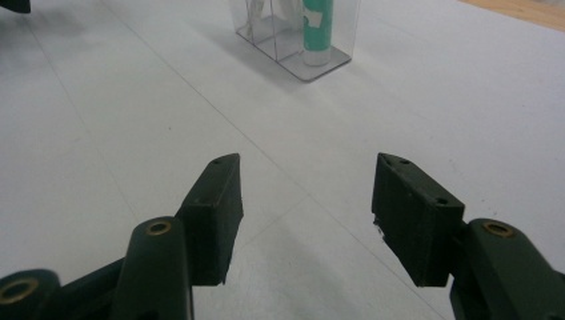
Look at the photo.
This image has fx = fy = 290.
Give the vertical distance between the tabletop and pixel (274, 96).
Roughly 0.0 cm.
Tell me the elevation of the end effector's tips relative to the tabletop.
Roughly 6.6 cm.
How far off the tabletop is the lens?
Roughly 15.9 cm.
